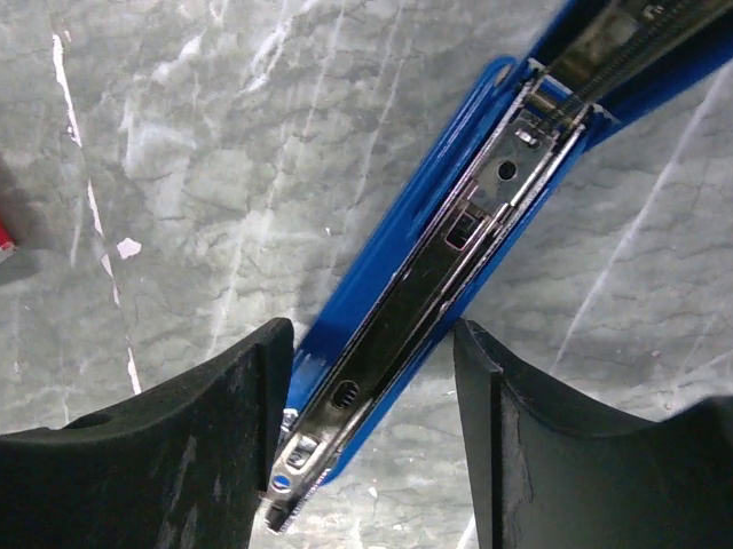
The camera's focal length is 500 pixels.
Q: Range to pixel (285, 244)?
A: I'd estimate 6.0 inches.
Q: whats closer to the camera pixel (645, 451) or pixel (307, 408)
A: That's pixel (645, 451).
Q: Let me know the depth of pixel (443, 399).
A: That's 6.3 inches.
